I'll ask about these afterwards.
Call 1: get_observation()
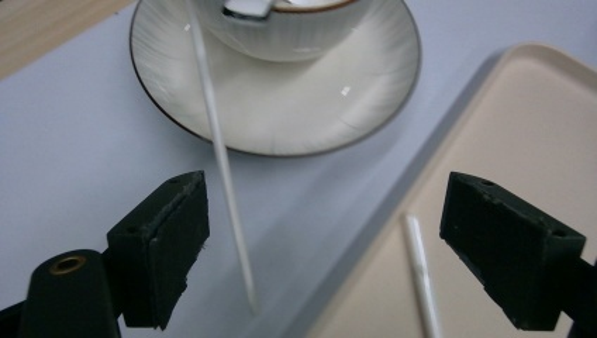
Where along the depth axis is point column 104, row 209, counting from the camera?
roughly 17.4 centimetres

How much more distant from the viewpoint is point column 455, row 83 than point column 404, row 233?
roughly 5.1 centimetres

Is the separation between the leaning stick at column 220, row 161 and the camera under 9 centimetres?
no

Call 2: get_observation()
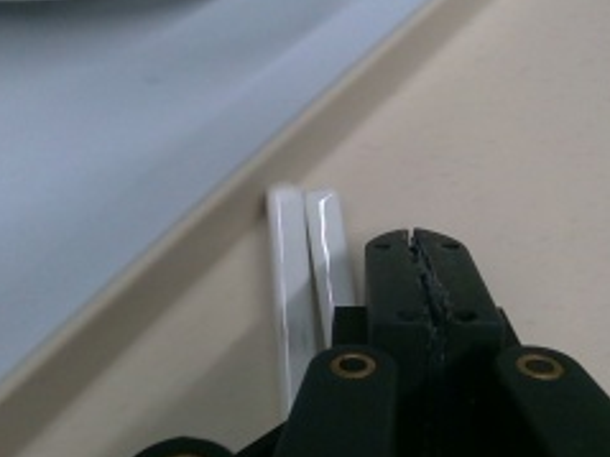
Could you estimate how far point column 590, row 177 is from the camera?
roughly 13.0 centimetres

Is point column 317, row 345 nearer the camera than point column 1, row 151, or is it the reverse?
point column 317, row 345

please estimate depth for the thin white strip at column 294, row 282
roughly 11.6 centimetres

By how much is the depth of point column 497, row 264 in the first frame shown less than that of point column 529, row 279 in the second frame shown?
4.5 centimetres

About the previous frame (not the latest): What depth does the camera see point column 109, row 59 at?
roughly 21.1 centimetres

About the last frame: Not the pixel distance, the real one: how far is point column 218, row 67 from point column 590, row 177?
roughly 9.7 centimetres

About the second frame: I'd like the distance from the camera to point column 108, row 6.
roughly 14.9 centimetres

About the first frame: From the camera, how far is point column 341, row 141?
roughly 17.3 centimetres

